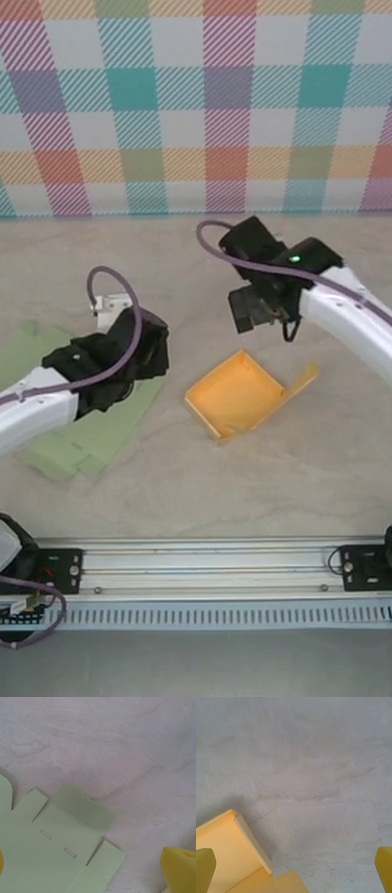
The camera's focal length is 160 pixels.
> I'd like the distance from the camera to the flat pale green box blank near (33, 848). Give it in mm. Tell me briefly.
About 234 mm from the camera.
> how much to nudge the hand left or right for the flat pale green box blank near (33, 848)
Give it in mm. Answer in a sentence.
It comes to 69 mm left.
